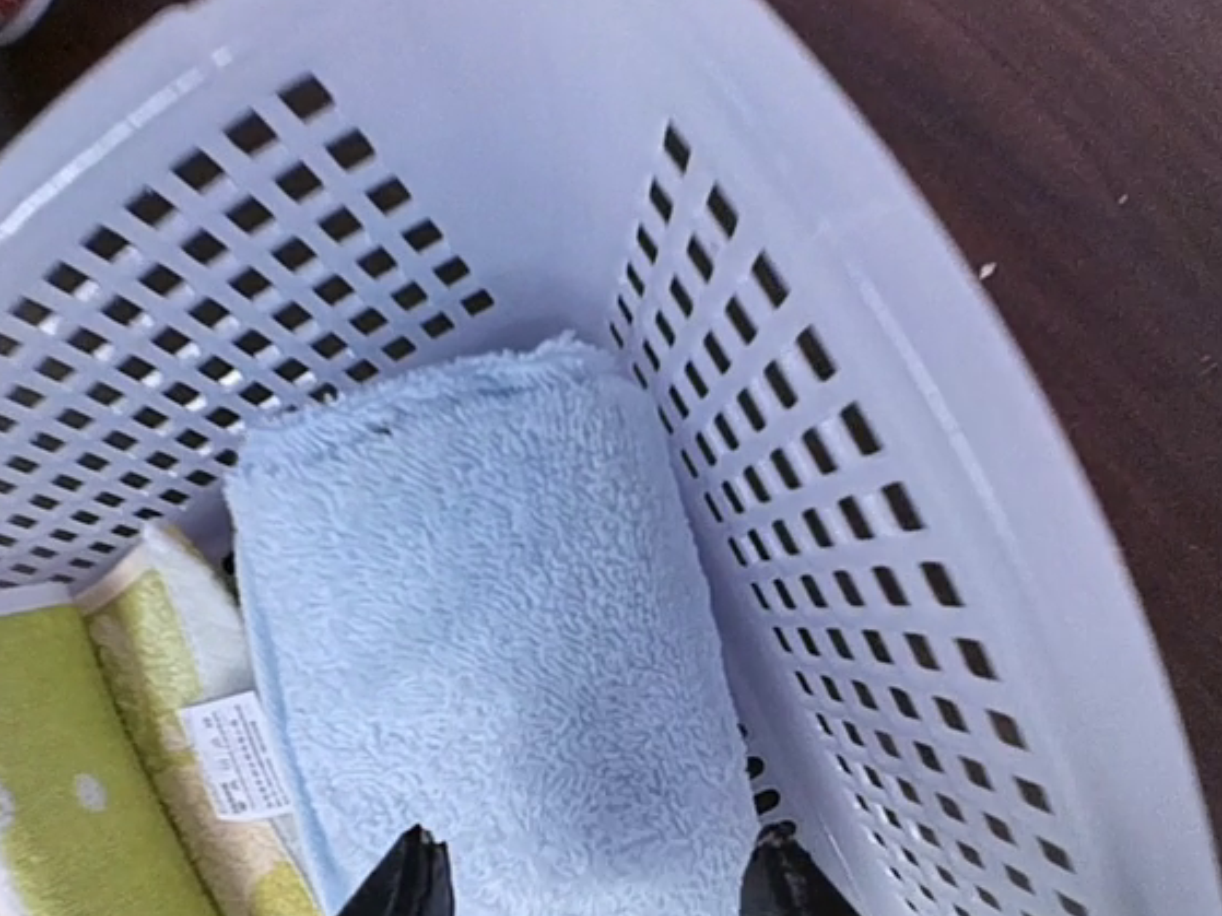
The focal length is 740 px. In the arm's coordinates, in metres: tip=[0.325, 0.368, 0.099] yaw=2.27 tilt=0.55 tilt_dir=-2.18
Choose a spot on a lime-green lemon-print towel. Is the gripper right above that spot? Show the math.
Lime-green lemon-print towel: at (92, 886)
Spot straight below the gripper: (614, 812)
Gap right in the picture: about -0.121 m
Gap up in the picture: about -0.037 m
Picture right, in the arm's axes = (cos(yaw), sin(yaw)) = (cos(2.27), sin(2.27)) = (-0.644, 0.765)
Picture up, in the arm's axes = (-sin(yaw), cos(yaw)) = (-0.765, -0.644)
Move = gap right * picture right + gap up * picture up = -0.121 * (-0.644, 0.765) + (-0.037) * (-0.765, -0.644) = (0.106, -0.069) m
Goal = tip + move = (0.325, 0.368) + (0.106, -0.069) = (0.431, 0.299) m
Distance to move = sqrt(0.106^2 + (-0.069)^2) = 0.126 m
Lined up (within 0.02 m)? 0.126 >= 0.02, so no
